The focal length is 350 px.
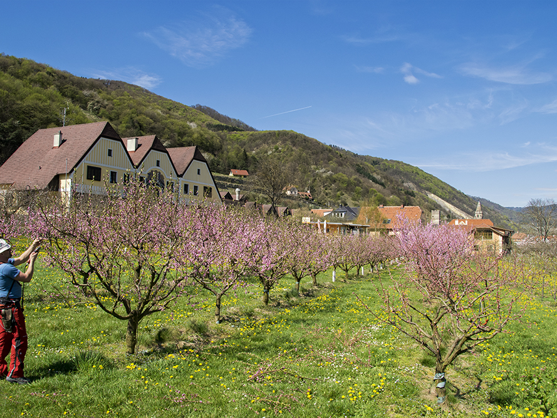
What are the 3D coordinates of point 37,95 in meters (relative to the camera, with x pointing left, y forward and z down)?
(41.86, 59.87, -19.65)

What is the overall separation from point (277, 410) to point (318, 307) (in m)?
8.36

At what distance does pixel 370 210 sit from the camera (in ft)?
205

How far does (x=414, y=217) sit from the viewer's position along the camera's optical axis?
73.9 m

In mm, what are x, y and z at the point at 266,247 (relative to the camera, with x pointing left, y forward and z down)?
(458, 13367, 1455)

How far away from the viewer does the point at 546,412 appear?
20.1 feet

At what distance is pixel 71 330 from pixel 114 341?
3.65 ft

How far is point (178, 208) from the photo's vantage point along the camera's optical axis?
1004 cm

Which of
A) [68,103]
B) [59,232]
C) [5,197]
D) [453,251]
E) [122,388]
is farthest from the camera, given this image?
[68,103]

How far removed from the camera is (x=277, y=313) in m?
12.1

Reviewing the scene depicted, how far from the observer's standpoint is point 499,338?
1042cm

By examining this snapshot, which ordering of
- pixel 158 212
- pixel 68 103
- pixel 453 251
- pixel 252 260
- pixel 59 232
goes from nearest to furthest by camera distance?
1. pixel 59 232
2. pixel 158 212
3. pixel 252 260
4. pixel 453 251
5. pixel 68 103

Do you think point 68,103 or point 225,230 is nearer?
point 225,230

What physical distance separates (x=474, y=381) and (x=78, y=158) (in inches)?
1211

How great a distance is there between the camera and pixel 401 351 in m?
8.66

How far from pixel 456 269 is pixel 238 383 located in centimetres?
722

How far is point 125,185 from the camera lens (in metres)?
8.26

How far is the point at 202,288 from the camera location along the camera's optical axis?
1409cm

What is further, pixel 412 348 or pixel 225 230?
pixel 225 230

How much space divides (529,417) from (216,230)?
336 inches

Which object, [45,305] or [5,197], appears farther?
[5,197]

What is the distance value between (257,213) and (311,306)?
1043cm

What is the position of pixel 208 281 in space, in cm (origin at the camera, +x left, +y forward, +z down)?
(193, 969, 201)
